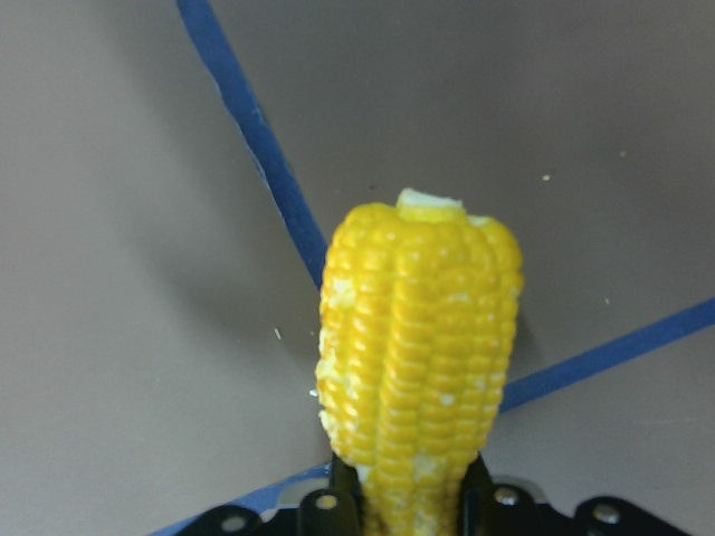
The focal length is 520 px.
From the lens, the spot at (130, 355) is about 18.9 cm away.
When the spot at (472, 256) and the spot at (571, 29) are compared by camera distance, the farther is the spot at (571, 29).
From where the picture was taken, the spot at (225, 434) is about 19.8 cm away.
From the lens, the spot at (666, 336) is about 19.3 cm away.
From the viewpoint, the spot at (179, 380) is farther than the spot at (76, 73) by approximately 2.6 cm.
